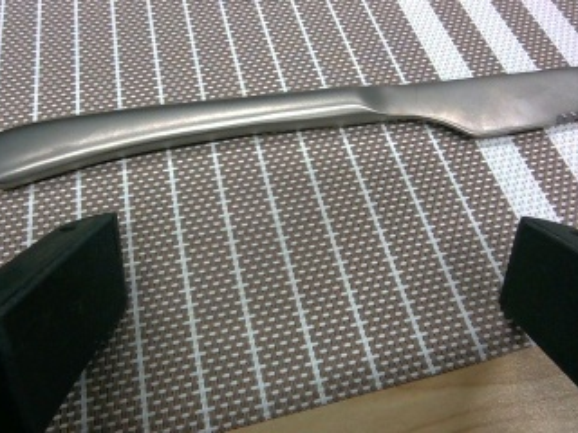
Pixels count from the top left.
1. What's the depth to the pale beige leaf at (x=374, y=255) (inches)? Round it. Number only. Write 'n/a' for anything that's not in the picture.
n/a
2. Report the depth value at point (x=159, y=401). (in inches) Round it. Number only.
3
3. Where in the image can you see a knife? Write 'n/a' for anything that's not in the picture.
(x=282, y=116)
